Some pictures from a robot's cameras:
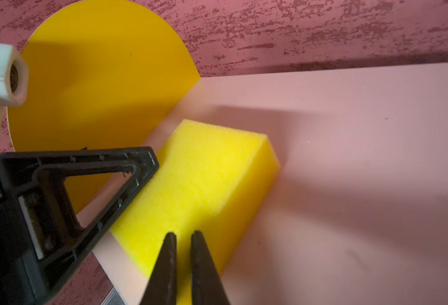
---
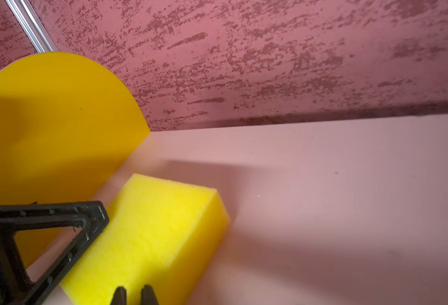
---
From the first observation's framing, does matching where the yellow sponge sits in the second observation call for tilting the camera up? Yes
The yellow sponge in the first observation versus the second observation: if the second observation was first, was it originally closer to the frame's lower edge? Yes
